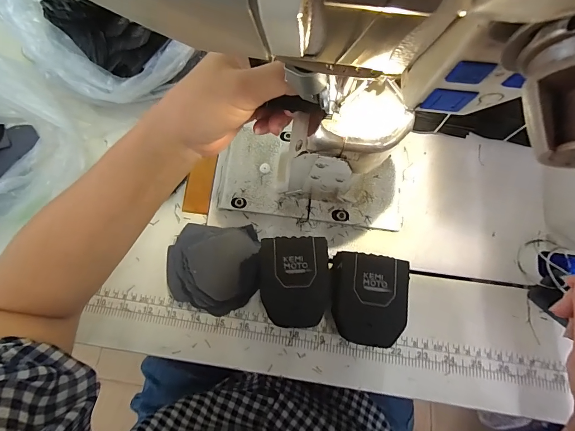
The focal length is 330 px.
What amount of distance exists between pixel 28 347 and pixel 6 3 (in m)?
0.357

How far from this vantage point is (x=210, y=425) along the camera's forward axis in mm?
334

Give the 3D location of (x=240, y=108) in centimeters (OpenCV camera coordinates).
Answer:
(-2.8, -6.4, 19.1)

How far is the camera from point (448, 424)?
0.959 meters

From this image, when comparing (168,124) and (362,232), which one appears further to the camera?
(362,232)

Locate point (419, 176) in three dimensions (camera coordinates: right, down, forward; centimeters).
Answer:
(14.7, -4.5, 37.8)

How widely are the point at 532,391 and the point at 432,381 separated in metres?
0.089

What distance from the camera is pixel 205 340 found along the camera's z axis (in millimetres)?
341

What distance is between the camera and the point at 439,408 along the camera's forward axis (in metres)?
0.975

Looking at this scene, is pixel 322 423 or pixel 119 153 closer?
pixel 119 153

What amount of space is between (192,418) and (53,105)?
355mm

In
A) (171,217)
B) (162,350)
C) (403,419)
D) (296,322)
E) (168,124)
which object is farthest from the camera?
(403,419)

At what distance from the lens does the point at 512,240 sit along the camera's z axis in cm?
37.0

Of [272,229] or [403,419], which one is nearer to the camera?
[272,229]

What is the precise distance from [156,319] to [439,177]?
0.341 m

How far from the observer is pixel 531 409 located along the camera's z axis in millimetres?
335

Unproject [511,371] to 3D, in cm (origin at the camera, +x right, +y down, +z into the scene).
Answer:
(21.1, 14.6, 34.1)

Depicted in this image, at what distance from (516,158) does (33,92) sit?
0.526 meters

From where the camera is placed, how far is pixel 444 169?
0.380m

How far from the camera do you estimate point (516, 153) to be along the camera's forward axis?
375 mm

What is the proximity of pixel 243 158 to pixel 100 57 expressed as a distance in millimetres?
218

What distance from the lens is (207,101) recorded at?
0.611ft

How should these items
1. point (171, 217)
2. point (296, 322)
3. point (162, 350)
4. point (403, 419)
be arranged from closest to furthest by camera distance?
point (296, 322), point (162, 350), point (171, 217), point (403, 419)
